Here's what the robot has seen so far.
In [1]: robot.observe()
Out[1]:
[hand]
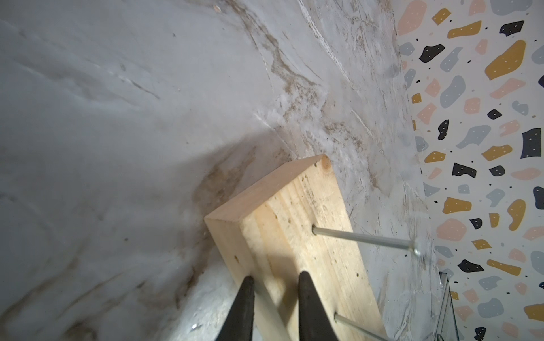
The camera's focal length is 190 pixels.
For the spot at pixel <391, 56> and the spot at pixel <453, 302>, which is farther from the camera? The spot at pixel <453, 302>
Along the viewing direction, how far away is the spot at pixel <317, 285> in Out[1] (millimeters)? 102 mm
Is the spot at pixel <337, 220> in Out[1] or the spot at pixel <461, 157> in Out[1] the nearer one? The spot at pixel <337, 220> in Out[1]
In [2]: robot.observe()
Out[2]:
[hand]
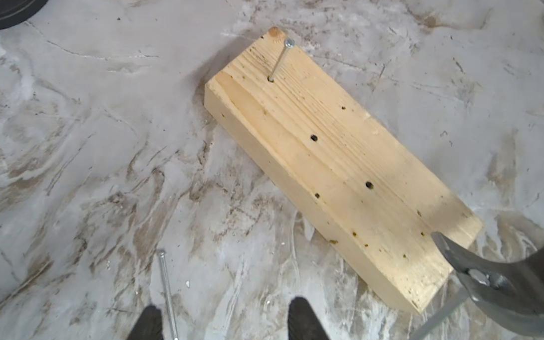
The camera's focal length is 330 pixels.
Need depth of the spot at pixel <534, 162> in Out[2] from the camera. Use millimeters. 333 mm
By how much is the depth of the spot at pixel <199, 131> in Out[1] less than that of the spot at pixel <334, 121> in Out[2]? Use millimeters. 145 mm
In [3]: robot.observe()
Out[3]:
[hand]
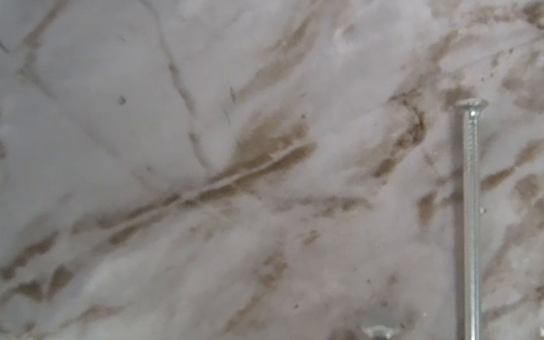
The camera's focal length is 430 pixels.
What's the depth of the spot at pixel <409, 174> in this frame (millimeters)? 94 mm
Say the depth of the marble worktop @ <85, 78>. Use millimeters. 114 mm
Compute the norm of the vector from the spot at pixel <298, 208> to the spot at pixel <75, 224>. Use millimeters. 52 mm
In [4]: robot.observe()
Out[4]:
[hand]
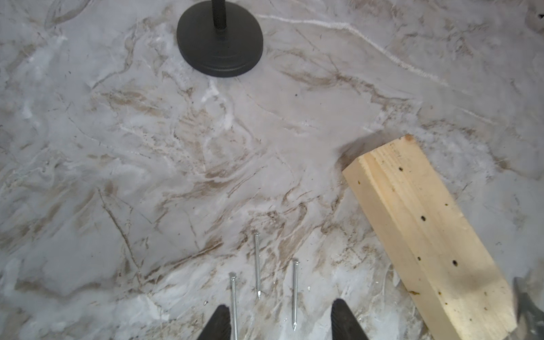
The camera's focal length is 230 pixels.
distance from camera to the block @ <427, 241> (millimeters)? 219 mm
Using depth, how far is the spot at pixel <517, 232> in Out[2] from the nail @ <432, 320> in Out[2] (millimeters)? 111 mm
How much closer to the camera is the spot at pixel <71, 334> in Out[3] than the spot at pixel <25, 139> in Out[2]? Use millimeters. 126 mm
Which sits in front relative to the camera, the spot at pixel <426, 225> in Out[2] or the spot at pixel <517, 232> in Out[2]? The spot at pixel <426, 225> in Out[2]
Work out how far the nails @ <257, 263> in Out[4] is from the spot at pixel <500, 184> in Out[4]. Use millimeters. 335 mm
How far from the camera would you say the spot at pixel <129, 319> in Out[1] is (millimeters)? 82 mm
